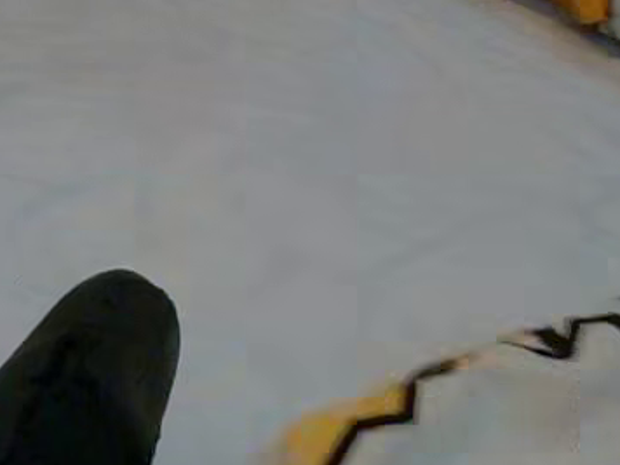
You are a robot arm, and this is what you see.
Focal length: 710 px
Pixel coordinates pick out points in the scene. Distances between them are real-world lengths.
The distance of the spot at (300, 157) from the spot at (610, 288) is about seventeen centimetres.
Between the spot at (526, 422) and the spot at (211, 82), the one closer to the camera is the spot at (526, 422).
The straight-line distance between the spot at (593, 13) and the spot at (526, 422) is thirty centimetres.
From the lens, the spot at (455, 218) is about thirty-three centimetres away.
